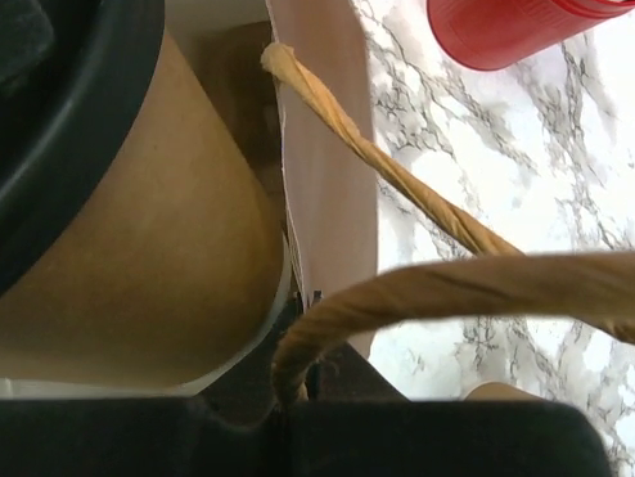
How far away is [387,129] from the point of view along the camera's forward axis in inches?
16.51

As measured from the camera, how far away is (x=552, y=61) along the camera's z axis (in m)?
0.45

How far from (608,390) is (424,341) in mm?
204

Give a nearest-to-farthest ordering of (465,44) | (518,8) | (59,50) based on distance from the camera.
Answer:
(59,50) < (518,8) < (465,44)

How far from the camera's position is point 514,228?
1.472ft

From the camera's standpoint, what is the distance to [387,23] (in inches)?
16.28

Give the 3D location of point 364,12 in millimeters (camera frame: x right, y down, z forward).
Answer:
(38, -184, 409)

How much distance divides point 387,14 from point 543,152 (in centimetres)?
18.4

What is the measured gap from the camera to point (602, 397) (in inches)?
18.88

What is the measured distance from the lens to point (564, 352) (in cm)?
46.8

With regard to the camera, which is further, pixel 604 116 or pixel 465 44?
pixel 604 116

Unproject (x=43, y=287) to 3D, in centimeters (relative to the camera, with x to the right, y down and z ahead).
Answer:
(-3.6, 0.6, 6.6)

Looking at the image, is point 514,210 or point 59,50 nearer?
point 59,50

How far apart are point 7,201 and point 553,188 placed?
0.47 meters

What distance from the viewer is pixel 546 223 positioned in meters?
0.46

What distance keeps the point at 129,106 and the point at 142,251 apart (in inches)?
0.94

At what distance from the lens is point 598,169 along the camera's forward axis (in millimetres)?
462

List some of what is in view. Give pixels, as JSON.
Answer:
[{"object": "twine handle", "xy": [535, 286]}]
